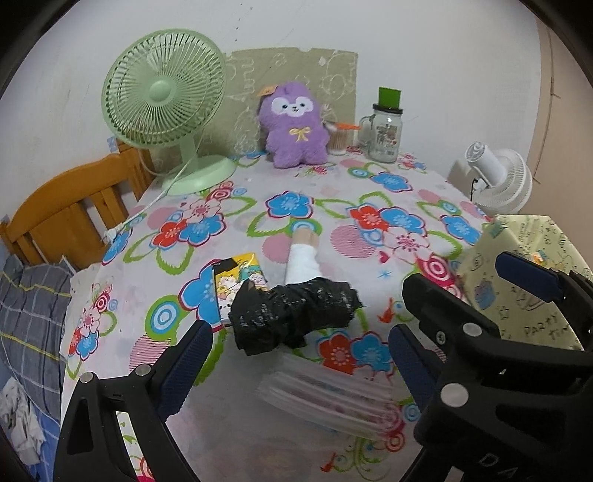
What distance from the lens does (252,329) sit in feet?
0.502

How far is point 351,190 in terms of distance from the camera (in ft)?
1.253

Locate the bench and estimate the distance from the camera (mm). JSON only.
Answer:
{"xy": [259, 193], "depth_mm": 380}

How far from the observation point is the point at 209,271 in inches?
9.94

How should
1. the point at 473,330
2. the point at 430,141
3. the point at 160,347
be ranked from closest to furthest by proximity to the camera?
the point at 473,330 → the point at 160,347 → the point at 430,141

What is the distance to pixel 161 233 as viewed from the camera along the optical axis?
30.9 cm

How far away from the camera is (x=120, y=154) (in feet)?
1.312

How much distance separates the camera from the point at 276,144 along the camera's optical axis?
1.409 feet

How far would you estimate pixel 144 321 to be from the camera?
0.201m

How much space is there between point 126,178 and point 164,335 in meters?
0.507

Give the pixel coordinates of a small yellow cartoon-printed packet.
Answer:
(239, 284)

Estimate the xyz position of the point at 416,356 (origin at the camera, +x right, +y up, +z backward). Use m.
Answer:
(0.049, -0.040, -0.079)

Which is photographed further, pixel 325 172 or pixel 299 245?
pixel 325 172

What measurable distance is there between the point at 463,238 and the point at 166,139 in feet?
1.665

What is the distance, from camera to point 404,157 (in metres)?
0.531

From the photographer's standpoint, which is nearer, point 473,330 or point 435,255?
point 473,330

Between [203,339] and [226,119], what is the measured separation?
55.1 cm

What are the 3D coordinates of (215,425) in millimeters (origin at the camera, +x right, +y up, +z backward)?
(-66, -131, -136)

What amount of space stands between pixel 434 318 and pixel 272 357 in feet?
0.478
